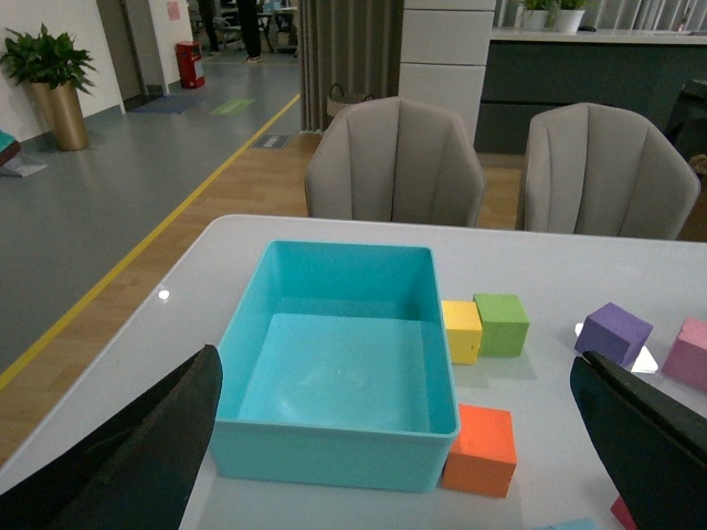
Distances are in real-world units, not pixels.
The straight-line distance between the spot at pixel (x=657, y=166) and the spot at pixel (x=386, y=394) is 87.5 centimeters.
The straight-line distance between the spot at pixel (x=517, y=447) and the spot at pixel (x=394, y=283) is 28.8 centimeters.
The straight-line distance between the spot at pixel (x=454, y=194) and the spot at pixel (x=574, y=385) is 95.0 centimeters.
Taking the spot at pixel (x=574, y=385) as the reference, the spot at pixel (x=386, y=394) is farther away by 44.0 centimeters.
